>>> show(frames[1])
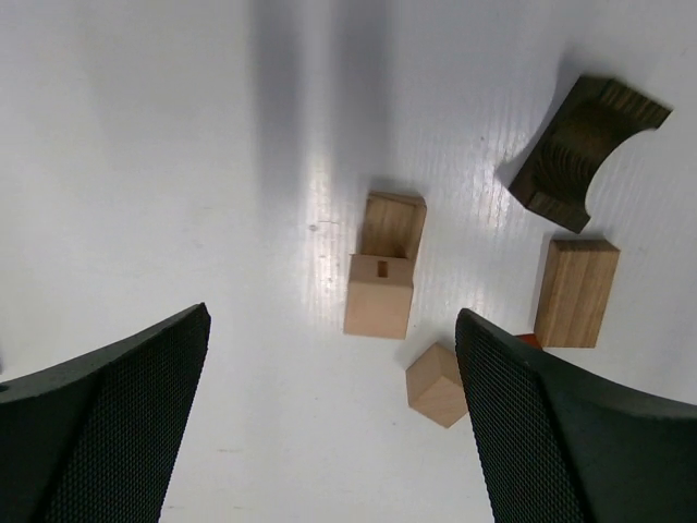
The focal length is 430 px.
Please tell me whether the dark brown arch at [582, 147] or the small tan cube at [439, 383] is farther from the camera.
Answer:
the small tan cube
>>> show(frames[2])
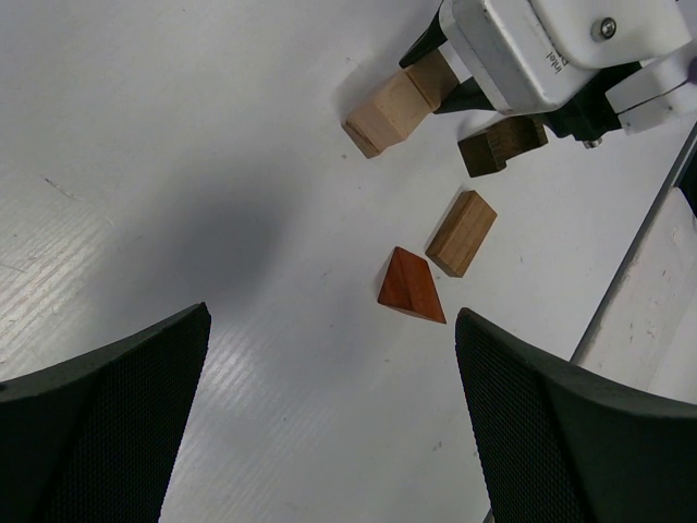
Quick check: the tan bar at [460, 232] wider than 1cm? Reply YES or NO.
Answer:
YES
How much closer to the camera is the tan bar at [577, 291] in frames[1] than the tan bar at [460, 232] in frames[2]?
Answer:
8.7cm
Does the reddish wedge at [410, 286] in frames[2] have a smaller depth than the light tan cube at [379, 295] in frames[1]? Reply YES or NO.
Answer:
NO
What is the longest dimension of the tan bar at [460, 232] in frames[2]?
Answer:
roughly 6.0cm
